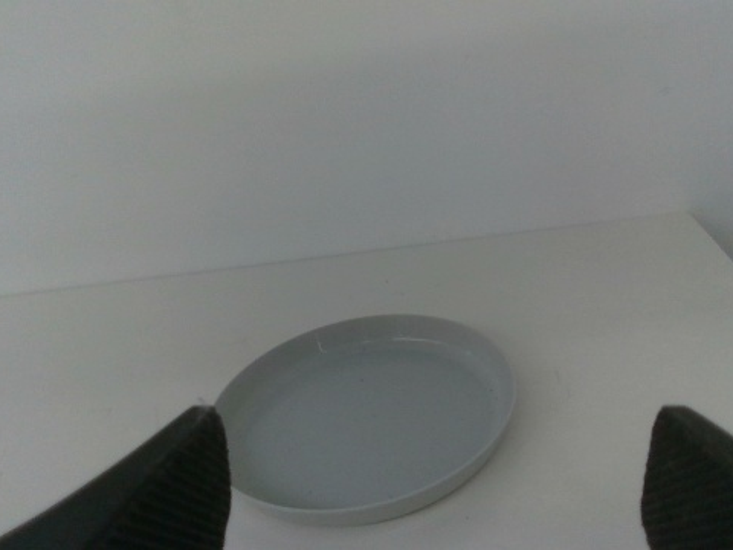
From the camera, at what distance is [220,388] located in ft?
1.59

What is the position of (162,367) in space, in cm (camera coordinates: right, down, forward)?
(-15.1, 6.9, 52.3)

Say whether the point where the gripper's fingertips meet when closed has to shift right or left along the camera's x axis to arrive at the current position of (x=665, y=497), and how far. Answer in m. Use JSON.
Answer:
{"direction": "right", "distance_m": 0.035}

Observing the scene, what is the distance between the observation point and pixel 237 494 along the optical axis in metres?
0.38

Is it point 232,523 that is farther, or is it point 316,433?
point 316,433

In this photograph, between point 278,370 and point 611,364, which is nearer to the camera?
point 611,364

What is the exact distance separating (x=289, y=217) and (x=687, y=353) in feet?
1.20

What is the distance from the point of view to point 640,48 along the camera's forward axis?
1.824ft

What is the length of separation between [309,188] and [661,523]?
21.58 inches

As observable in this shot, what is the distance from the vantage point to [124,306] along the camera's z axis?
62.9 centimetres

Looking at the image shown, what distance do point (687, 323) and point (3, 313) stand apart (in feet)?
1.91

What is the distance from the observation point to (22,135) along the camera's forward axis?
2.082 feet

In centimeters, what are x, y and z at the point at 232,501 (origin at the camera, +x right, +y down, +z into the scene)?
(-7.2, 12.3, 38.0)

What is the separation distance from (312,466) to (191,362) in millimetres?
169

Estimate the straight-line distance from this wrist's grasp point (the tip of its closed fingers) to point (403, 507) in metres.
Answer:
0.24

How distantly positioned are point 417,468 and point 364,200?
0.31 meters

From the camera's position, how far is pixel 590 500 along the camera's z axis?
0.34 metres

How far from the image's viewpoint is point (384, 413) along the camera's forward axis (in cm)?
42.3

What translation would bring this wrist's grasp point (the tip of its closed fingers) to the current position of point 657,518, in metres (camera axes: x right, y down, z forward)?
(0.035, 0.009, -0.006)

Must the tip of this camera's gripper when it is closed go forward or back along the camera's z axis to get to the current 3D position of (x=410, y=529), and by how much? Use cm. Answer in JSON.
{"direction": "forward", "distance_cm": 22.4}

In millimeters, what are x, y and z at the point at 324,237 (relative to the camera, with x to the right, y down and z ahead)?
(-40, -35, 657)

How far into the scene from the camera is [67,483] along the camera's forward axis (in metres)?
0.42

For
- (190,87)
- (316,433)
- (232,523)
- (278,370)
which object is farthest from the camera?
(190,87)

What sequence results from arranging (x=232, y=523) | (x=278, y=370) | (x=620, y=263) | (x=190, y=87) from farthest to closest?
1. (x=190, y=87)
2. (x=620, y=263)
3. (x=278, y=370)
4. (x=232, y=523)

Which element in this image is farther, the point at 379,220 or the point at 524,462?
the point at 379,220

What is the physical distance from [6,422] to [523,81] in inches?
18.30

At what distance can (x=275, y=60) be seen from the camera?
1.917 feet
